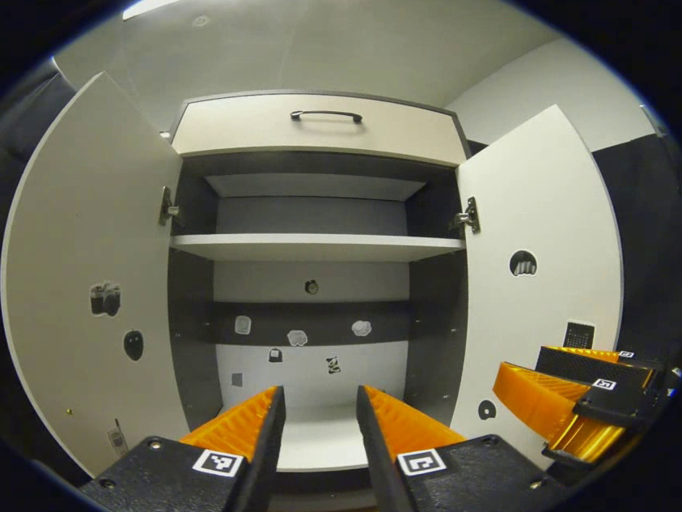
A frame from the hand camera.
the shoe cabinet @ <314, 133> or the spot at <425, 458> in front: The spot at <425, 458>.
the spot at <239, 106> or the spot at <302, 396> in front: The spot at <239, 106>.
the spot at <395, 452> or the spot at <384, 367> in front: The spot at <395, 452>.
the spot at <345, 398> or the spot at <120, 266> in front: The spot at <120, 266>.
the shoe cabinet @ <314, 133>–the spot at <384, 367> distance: 60.6 cm.
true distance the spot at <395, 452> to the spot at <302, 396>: 60.7 cm.
